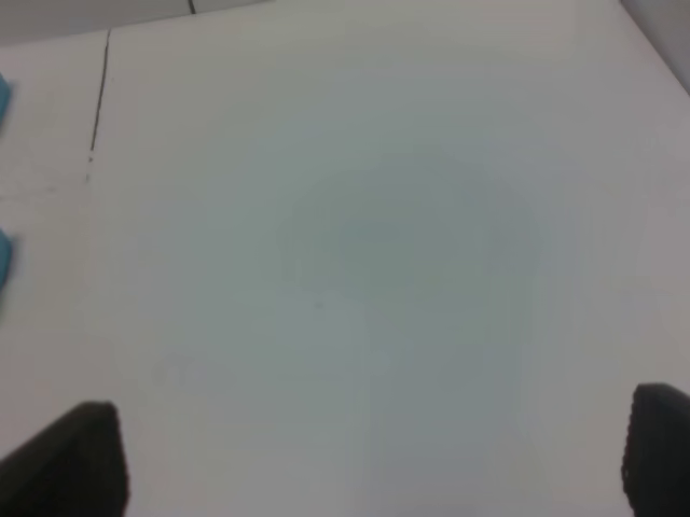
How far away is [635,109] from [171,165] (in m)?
0.38

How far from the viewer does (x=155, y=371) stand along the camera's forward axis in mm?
415

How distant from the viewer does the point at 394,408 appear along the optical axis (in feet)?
1.26

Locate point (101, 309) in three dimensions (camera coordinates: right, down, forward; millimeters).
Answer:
(-166, 32, 450)

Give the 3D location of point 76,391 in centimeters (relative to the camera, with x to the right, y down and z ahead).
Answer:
(-16.8, 8.1, 41.2)

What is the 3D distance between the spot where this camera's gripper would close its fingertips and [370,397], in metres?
0.28

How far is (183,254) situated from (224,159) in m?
0.10

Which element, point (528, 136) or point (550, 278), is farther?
point (528, 136)

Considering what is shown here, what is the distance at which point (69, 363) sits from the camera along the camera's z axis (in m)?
0.42

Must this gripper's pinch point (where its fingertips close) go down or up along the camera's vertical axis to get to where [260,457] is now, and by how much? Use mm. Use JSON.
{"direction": "down", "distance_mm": 81}

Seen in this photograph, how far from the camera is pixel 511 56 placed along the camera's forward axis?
580 mm

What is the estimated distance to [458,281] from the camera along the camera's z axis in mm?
436

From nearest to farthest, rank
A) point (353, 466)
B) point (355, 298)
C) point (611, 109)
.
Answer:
1. point (353, 466)
2. point (355, 298)
3. point (611, 109)

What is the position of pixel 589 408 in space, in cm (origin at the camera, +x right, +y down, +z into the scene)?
(14.0, 8.3, 37.3)

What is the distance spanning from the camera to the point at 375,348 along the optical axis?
1.346 feet

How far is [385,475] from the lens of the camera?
1.184 ft

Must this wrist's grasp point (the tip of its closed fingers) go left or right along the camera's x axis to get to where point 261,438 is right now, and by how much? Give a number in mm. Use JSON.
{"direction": "left", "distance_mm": 52}

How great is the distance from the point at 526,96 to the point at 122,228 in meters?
0.34

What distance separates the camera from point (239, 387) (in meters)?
0.40

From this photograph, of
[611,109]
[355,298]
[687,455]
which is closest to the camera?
[687,455]

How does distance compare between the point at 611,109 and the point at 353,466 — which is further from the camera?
the point at 611,109

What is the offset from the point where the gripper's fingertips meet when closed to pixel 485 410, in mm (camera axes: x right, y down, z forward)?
(78, 55, 258)

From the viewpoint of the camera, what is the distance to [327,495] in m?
0.36

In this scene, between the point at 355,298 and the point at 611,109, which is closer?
the point at 355,298

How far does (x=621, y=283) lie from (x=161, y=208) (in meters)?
0.34

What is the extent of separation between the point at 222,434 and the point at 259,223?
166mm

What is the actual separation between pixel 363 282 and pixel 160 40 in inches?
14.52
